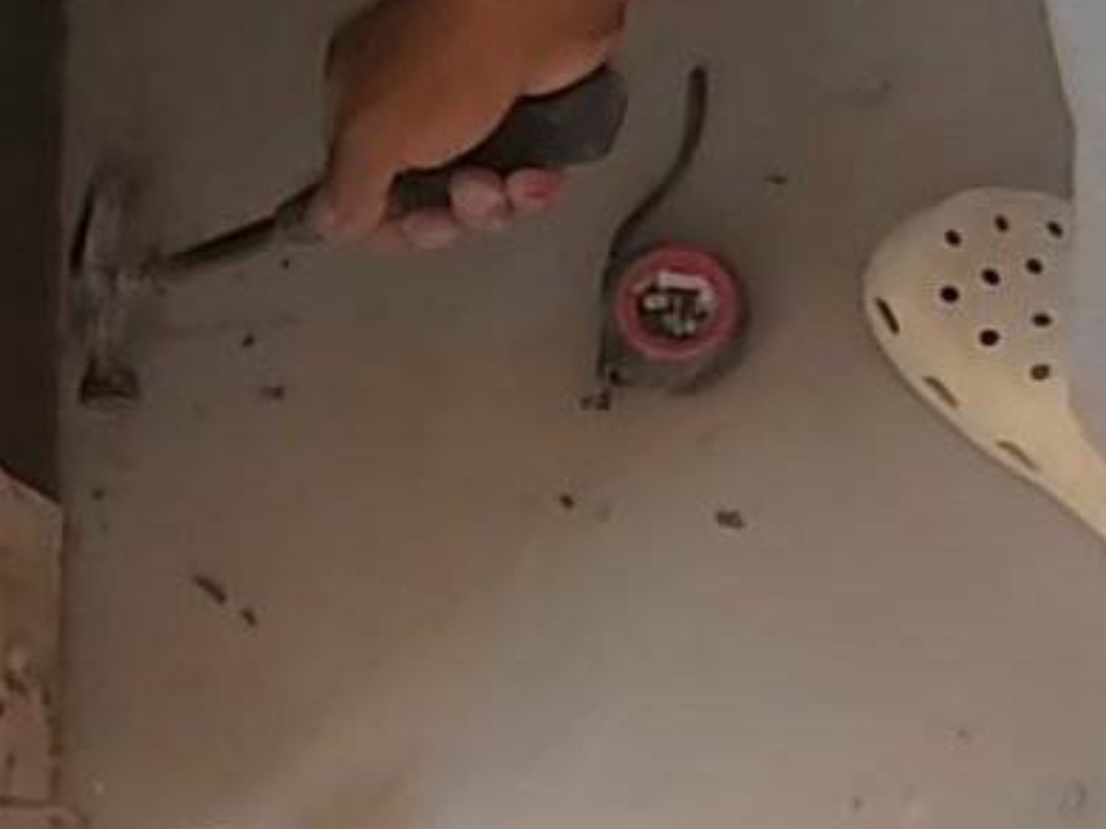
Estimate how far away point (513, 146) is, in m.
0.570
